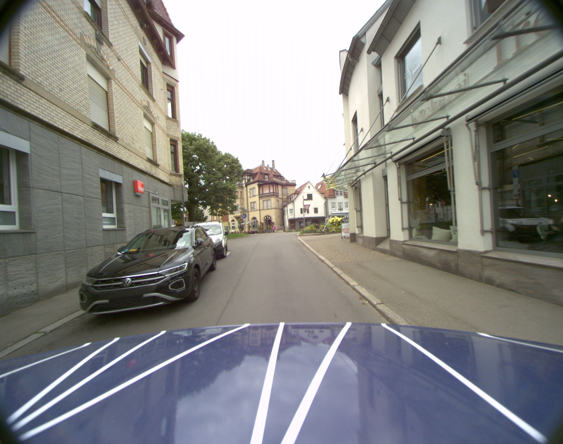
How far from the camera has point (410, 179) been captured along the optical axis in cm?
600

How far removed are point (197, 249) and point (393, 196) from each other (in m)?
6.04

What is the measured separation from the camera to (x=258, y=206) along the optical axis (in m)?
44.5

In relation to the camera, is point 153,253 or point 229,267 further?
point 229,267

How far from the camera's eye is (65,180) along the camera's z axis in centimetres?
506

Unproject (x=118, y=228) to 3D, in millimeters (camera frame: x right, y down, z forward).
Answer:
(-5899, 158, 7114)

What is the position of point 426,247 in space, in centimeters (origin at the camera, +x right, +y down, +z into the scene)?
(384, 62, 526)

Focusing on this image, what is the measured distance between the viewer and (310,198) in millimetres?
40935

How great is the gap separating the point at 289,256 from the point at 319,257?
58.6 inches

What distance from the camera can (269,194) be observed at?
141 feet

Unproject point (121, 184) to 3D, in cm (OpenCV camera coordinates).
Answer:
(-589, -147, 724)

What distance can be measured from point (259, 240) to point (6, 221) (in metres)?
14.3

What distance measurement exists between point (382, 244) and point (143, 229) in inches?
391

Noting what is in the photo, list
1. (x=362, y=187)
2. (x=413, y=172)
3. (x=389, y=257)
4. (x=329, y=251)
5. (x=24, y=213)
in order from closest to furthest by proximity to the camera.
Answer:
(x=24, y=213)
(x=413, y=172)
(x=389, y=257)
(x=362, y=187)
(x=329, y=251)

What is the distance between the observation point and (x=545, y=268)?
2.92 meters

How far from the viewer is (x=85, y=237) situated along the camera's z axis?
5546mm

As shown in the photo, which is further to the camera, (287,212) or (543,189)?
(287,212)

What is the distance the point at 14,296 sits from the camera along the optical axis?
3858 mm

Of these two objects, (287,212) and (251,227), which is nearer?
(287,212)

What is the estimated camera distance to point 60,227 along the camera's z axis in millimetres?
4847

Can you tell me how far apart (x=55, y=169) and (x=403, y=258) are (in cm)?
956

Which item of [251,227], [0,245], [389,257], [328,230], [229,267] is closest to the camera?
[0,245]

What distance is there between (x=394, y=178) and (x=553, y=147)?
11.1m
